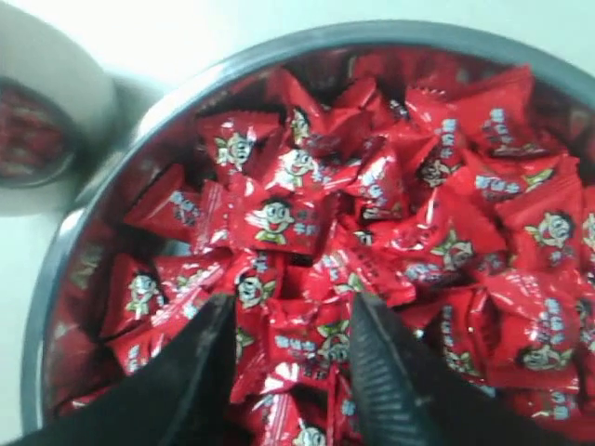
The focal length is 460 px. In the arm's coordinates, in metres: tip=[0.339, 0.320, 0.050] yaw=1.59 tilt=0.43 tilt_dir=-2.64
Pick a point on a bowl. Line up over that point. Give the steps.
Bowl: at (62, 355)
Going straight down, the gripper lands at: (313, 299)
Offset right in the picture ~ -0.089 m
Offset up in the picture ~ -0.023 m
Picture right, in the arm's axes = (cos(yaw), sin(yaw)) = (cos(1.59), sin(1.59)) = (-0.019, 1.000)
Picture up, in the arm's axes = (-sin(yaw), cos(yaw)) = (-1.000, -0.019)
Move = offset right * picture right + offset up * picture up = -0.089 * (-0.019, 1.000) + (-0.023) * (-1.000, -0.019) = (0.025, -0.089) m
Goal = tip + move = (0.339, 0.320) + (0.025, -0.089) = (0.364, 0.231) m
Length of the move = sqrt(0.025**2 + (-0.089)**2) = 0.092 m
Lined up before moving (within 0.02 m)? 0.092 >= 0.02, so no
